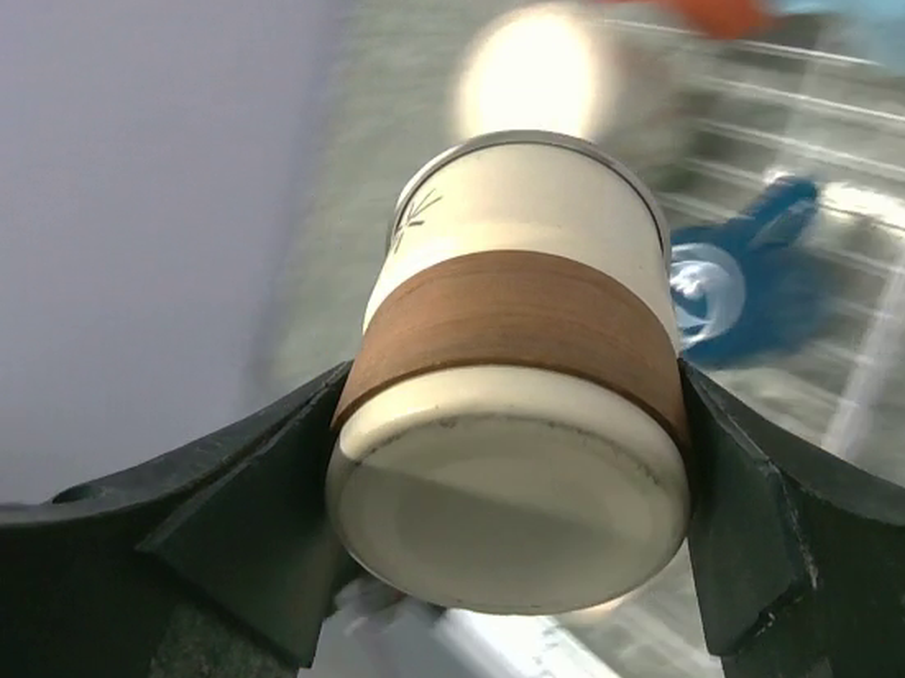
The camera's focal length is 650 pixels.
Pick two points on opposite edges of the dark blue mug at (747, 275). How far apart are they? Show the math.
Actual span ≈ 7.3 cm
Edges: (742, 212), (755, 356)
Span in pixels = √((755 - 742)² + (356 - 212)²) = 145 px
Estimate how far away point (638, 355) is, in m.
0.111
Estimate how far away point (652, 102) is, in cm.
37.5
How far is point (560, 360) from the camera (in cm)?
10.1
